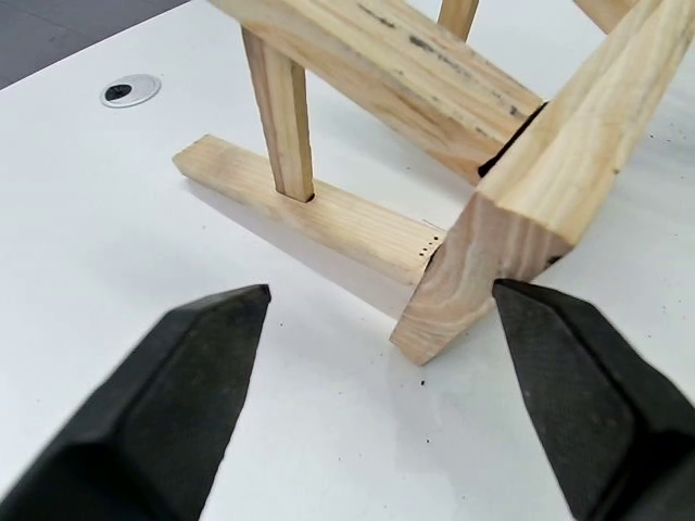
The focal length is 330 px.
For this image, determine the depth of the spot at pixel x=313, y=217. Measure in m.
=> 0.235
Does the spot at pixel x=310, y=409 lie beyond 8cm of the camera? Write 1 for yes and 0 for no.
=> 1
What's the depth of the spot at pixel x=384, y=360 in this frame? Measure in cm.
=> 19.6
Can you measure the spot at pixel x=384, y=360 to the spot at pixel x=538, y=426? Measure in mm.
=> 123
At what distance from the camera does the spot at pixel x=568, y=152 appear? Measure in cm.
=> 9.0
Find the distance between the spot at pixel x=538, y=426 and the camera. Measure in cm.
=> 7.6
